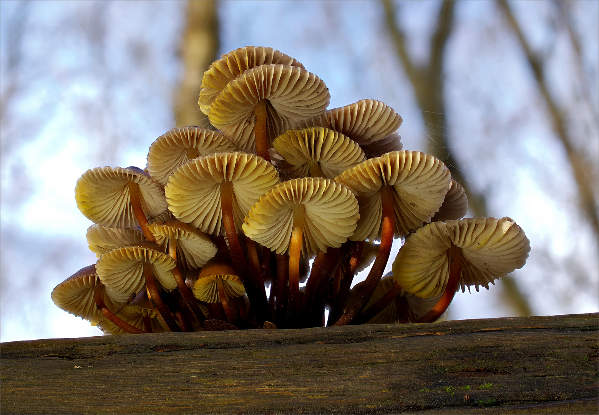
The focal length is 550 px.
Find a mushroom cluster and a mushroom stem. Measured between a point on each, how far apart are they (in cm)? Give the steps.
Mushroom cluster: pixel (278, 215), depth ≈ 17.7 cm
Mushroom stem: pixel (378, 260), depth ≈ 18.8 cm
Offset in the image plane ≈ 3.7 cm
Depth offset = 18.8 - 17.7 = 1.1 cm
Straight-line distance = √(offset in the image plane² + depth offset²) = √(3.7² + 1.1²) = 3.9 cm
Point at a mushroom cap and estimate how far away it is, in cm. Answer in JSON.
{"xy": [475, 251], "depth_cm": 18.2}
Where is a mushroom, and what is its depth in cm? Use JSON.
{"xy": [392, 205], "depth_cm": 18.6}
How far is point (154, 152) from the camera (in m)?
0.188
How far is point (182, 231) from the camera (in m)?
0.185
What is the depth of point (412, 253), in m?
0.185
